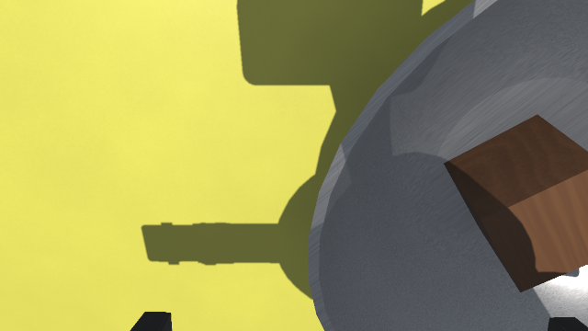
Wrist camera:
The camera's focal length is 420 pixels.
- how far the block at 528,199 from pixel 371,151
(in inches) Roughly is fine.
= 2
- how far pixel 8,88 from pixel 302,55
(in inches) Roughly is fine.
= 4
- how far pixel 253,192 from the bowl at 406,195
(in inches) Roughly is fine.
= 2
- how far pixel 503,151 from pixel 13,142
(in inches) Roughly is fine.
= 7
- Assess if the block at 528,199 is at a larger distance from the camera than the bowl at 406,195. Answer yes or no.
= no
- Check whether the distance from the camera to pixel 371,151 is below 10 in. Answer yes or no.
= yes
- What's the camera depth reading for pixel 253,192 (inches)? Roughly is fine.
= 7
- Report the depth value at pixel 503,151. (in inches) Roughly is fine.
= 6
